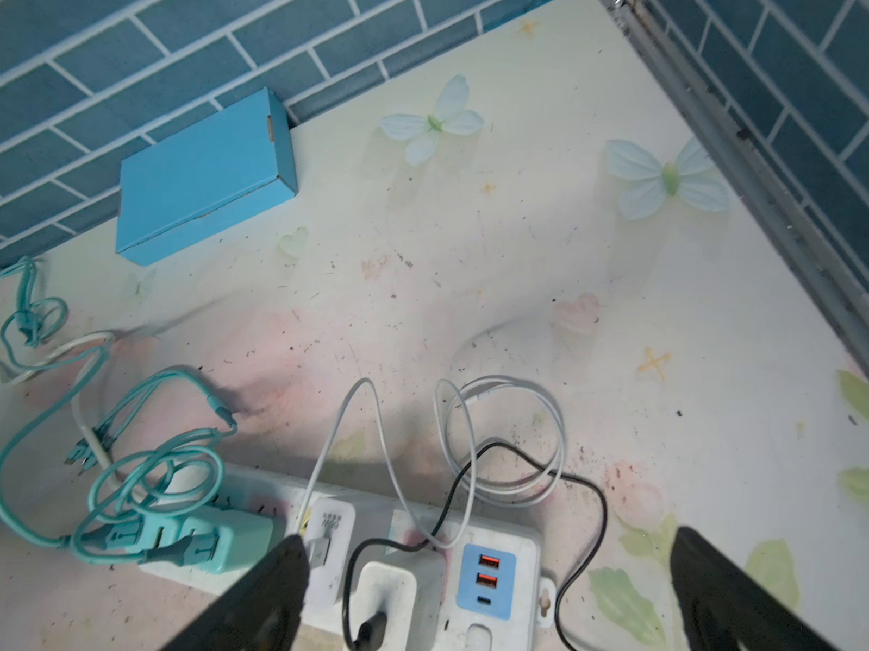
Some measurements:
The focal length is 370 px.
How long is the light-blue box from one end to the other? I need it in millimeters. Just the number.
210

